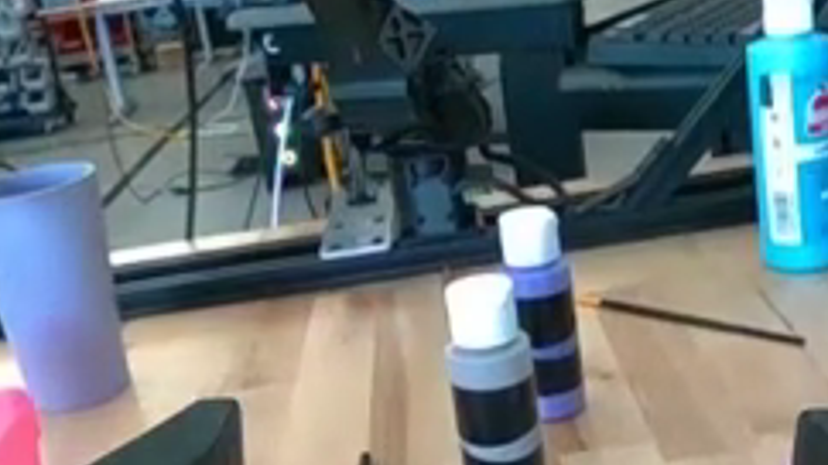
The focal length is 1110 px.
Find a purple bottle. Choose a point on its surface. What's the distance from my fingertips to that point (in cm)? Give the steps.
Where the fingertips would meet: at (523, 450), depth ≈ 11.0 cm
Purple bottle: at (528, 241), depth ≈ 48.8 cm
Ahead = object depth - fingertip depth = 48.8 - 11.0 = 37.8 cm
Right of the fingertips ≈ 3.7 cm
Down from the fingertips ≈ -2.6 cm
Distance = √(ahead² + right² + down²) = √(37.8² + 3.7² + (-2.6)²) = 38.1 cm
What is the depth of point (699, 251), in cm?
67.1
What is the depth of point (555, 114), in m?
0.957
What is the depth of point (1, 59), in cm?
410.8
